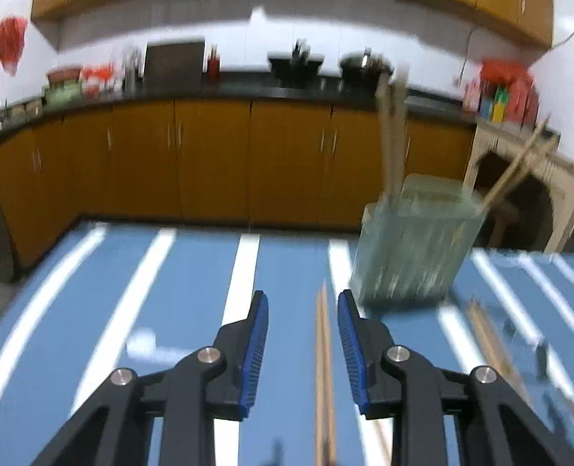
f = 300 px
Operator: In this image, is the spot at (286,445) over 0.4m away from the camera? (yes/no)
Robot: no
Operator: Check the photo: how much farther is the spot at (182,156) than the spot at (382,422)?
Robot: ~1.2m
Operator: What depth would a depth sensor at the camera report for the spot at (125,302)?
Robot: ~0.3m
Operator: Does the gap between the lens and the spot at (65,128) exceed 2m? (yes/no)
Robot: no
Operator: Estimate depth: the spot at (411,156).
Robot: ~1.4m
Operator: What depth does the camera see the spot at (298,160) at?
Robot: ~1.4m
